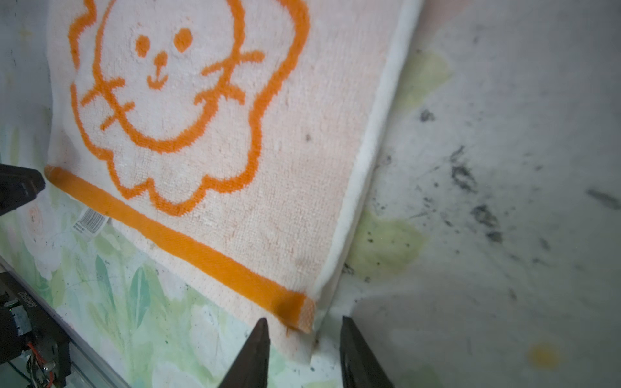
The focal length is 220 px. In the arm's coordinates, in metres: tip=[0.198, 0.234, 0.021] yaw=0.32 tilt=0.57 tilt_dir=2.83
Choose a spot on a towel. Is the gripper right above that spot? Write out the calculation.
Towel: at (223, 104)
Going straight down, the gripper lands at: (303, 328)
Gap right in the image ≈ -0.040 m
Gap up in the image ≈ 0.092 m
Image right, in the arm's axes = (cos(yaw), sin(yaw)) = (cos(0.32), sin(0.32)) = (0.949, 0.315)
Image up, in the arm's axes = (-sin(yaw), cos(yaw)) = (-0.315, 0.949)
Move = gap right × image right + gap up × image up = -0.040 × (0.949, 0.315) + 0.092 × (-0.315, 0.949) = (-0.067, 0.075) m
Target = tip + move = (0.198, 0.234) + (-0.067, 0.075) = (0.131, 0.309) m
Distance to move = √((-0.067)² + 0.075²) = 0.101 m
Lined up (within 0.02 m)? 0.101 ≥ 0.02, so no
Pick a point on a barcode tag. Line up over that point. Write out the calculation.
Barcode tag: at (91, 221)
Going straight down, the gripper lands at: (303, 328)
Gap right in the image ≈ -0.195 m
Gap up in the image ≈ 0.027 m
Image right, in the arm's axes = (cos(yaw), sin(yaw)) = (cos(0.32), sin(0.32)) = (0.949, 0.315)
Image up, in the arm's axes = (-sin(yaw), cos(yaw)) = (-0.315, 0.949)
Move = gap right × image right + gap up × image up = -0.195 × (0.949, 0.315) + 0.027 × (-0.315, 0.949) = (-0.194, -0.036) m
Target = tip + move = (0.198, 0.234) + (-0.194, -0.036) = (0.004, 0.198) m
Distance to move = √((-0.194)² + (-0.036)²) = 0.197 m
Lined up to begin with (within 0.02 m)? 0.197 ≥ 0.02, so no
